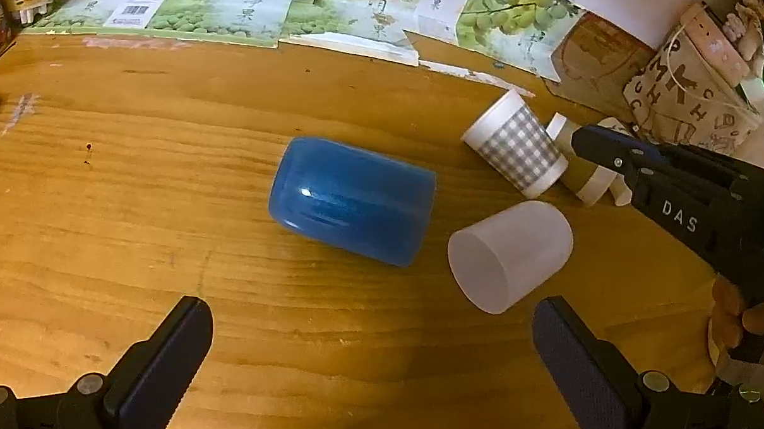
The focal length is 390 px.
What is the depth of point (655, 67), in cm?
44.2
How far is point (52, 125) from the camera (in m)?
0.263
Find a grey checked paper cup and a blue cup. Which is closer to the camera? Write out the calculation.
Grey checked paper cup: pixel (516, 140), depth ≈ 31.2 cm
Blue cup: pixel (352, 200), depth ≈ 24.5 cm
Comparison: 24.5 < 31.2
Closer: blue cup
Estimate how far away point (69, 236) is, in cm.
22.5
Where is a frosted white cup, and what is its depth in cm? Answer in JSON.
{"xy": [507, 256], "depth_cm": 24.2}
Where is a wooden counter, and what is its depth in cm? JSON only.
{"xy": [115, 222], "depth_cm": 24.2}
